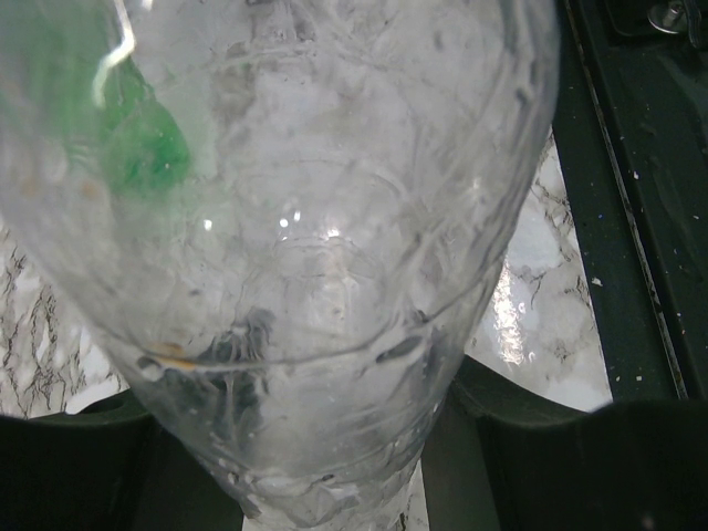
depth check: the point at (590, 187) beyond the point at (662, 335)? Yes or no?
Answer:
Yes.
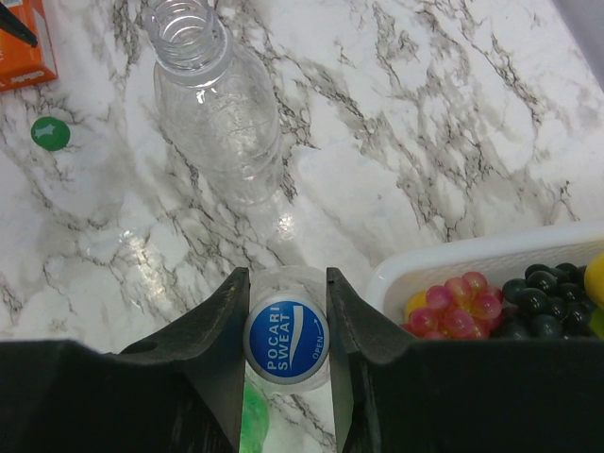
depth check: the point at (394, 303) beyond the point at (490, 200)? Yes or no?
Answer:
No.
